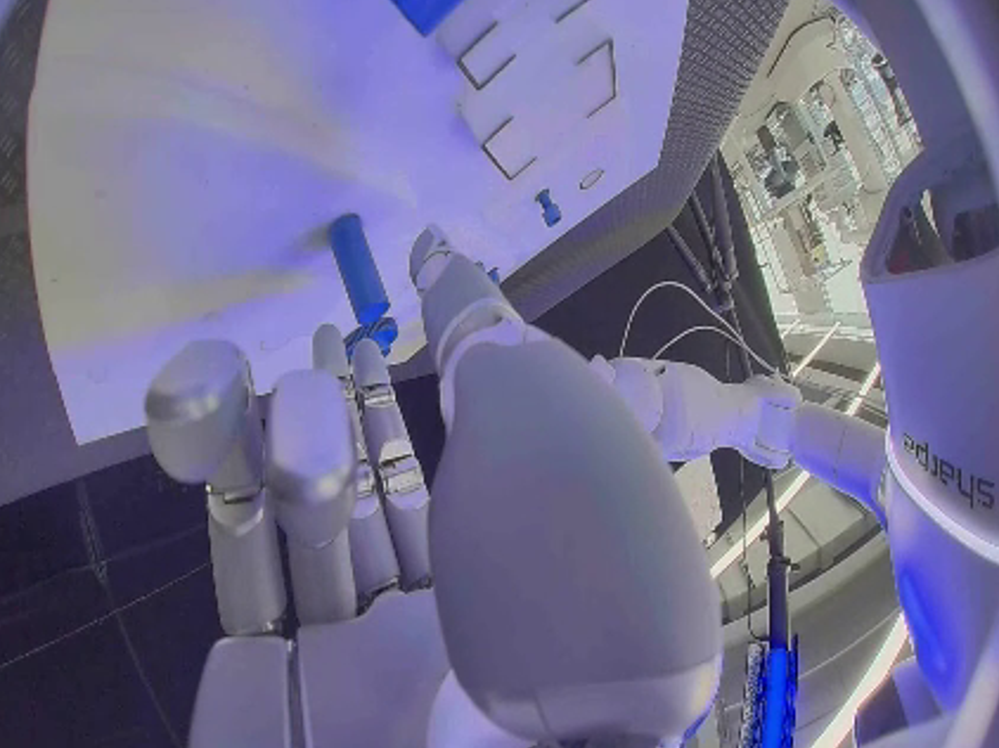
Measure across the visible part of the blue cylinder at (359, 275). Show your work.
True size ≈ 4.3 cm
Endpoints: (341, 219), (375, 320)
Apparent size = √((375 − 341)² + (320 − 219)²) = 107 px
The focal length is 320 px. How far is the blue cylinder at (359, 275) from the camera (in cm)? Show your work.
Depth = focal length × true size ÷ apparent size = 320 × 4.3 ÷ 107 = 12.9 cm
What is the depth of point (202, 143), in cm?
6.8
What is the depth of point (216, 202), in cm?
8.6
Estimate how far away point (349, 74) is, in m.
0.08
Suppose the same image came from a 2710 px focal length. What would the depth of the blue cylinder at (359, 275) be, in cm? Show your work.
Depth = focal length × true size ÷ apparent size = 2710 × 4.3 ÷ 107 = 108.9 cm
